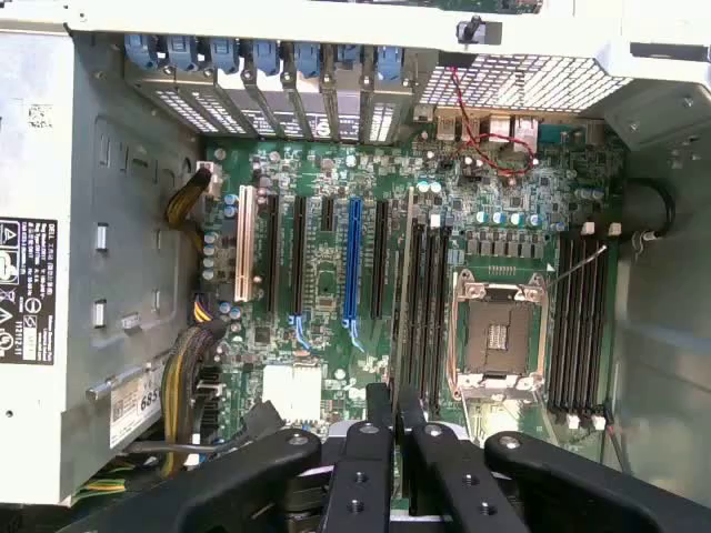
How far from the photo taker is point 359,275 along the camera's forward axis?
0.334 m

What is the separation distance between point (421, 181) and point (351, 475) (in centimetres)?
27.2

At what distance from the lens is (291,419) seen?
332 millimetres

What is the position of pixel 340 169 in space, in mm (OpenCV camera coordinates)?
(-11, -78, 332)

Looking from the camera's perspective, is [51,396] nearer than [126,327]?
Yes

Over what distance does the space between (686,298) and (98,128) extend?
351mm

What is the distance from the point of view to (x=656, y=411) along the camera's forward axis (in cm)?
30.0

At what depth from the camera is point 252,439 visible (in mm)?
273

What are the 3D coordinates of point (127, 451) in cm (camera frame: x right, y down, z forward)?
(-13.2, 10.5, 25.2)

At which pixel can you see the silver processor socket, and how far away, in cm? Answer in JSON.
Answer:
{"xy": [498, 332], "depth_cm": 33.8}

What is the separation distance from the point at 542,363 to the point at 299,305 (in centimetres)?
19.5

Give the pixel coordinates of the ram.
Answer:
[402, 290]

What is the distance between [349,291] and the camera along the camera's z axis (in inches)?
12.98

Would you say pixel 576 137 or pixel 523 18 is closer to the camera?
pixel 523 18

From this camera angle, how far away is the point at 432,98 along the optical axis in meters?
0.284

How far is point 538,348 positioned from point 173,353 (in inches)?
10.38

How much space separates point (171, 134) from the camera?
283 mm

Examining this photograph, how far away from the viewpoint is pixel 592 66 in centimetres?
22.4

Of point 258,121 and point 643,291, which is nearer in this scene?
point 258,121
